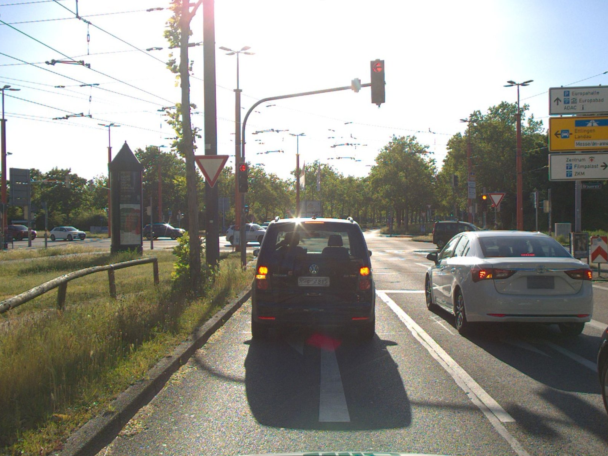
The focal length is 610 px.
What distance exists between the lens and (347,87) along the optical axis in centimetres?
1734

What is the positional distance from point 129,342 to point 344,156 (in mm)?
30175

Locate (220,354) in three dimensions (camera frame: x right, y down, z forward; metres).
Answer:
(-1.02, 1.47, 7.53)

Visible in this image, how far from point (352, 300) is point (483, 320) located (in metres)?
1.90

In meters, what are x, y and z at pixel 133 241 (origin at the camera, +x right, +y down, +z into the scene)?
(-8.30, 0.62, 30.12)

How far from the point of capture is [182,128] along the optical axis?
484 inches

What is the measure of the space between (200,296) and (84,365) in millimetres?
5751

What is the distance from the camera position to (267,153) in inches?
1304

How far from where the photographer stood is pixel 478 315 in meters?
8.43

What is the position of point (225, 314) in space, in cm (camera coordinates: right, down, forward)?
(-125, 132, 991)

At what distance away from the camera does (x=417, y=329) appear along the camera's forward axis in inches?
361

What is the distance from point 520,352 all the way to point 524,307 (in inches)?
26.2

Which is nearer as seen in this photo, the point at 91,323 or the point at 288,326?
the point at 91,323

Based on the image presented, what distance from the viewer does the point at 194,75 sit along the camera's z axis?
12437 mm

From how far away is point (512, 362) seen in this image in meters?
7.13

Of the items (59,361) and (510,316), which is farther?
(510,316)

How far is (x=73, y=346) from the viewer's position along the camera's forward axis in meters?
6.53

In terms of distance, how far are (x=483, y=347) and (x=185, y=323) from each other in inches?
157

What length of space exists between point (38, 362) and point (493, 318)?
5554 millimetres

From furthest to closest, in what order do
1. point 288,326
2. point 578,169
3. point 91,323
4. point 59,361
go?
point 578,169
point 288,326
point 91,323
point 59,361

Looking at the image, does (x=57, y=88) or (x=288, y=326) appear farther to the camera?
(x=57, y=88)

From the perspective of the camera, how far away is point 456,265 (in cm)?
949

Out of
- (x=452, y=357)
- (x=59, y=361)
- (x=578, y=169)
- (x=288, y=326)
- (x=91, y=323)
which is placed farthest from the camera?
(x=578, y=169)
